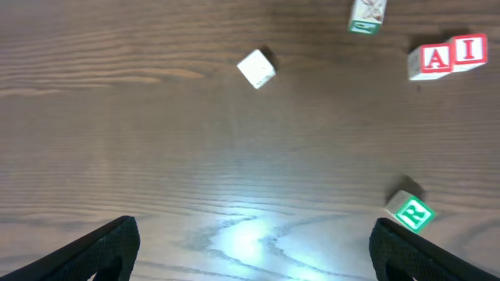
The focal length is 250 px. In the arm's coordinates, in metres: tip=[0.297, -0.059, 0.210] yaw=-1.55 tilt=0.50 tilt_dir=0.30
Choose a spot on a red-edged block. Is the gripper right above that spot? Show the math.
Red-edged block: at (469, 45)
Spot straight below the gripper: (278, 171)
Gap right in the image ≈ 0.193 m
Gap up in the image ≈ 0.133 m
Image right, in the arm's axes = (cos(yaw), sin(yaw)) = (cos(-1.55), sin(-1.55)) = (0.021, -1.000)
Image up, in the arm's axes = (-sin(yaw), cos(yaw)) = (1.000, 0.021)
Move = gap right × image right + gap up × image up = 0.193 × (0.021, -1.000) + 0.133 × (1.000, 0.021) = (0.137, -0.190) m
Goal = tip + move = (0.297, -0.059) + (0.137, -0.190) = (0.434, -0.249) m
Length of the move = √(0.137² + (-0.190)²) = 0.234 m
Lined up (within 0.02 m)? 0.234 ≥ 0.02, so no
